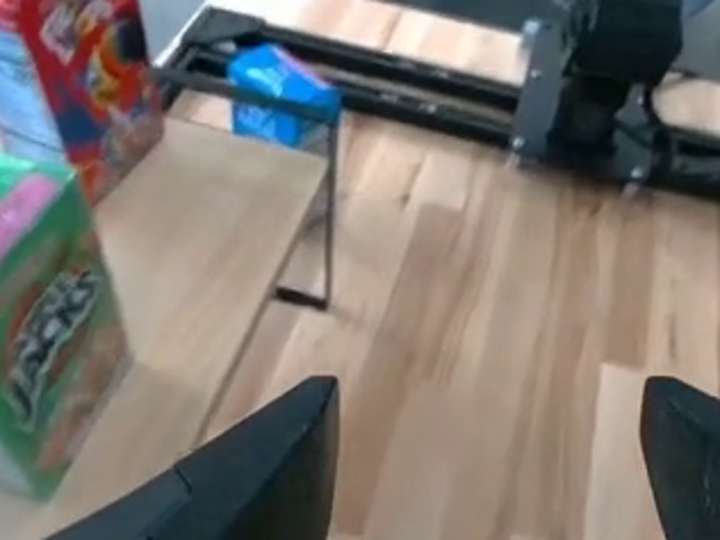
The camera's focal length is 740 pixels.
Between the spot at pixel (475,313) and the spot at pixel (21,30), the object deeper in the scene is the spot at pixel (475,313).
Of the pair the spot at pixel (28,178) and the spot at pixel (522,256), the one farther out is the spot at pixel (522,256).
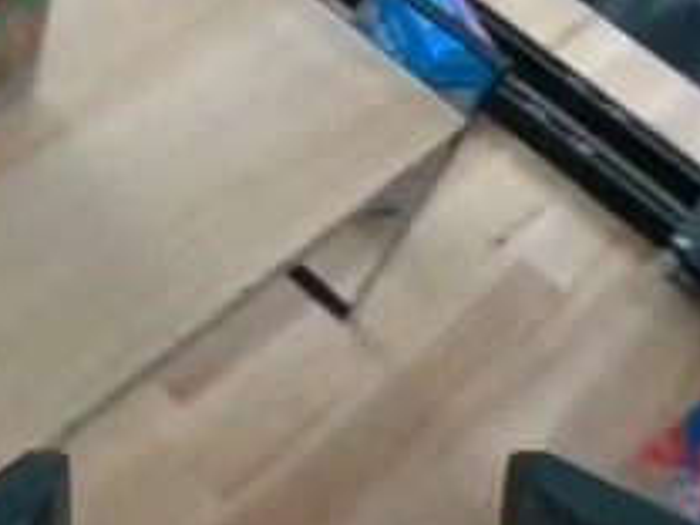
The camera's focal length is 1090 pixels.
Between the spot at pixel (176,52) and the spot at pixel (684,210), the object deeper in the scene is the spot at pixel (684,210).
Of the pair the spot at pixel (311,89) and the spot at pixel (68,136), the one farther out is the spot at pixel (311,89).
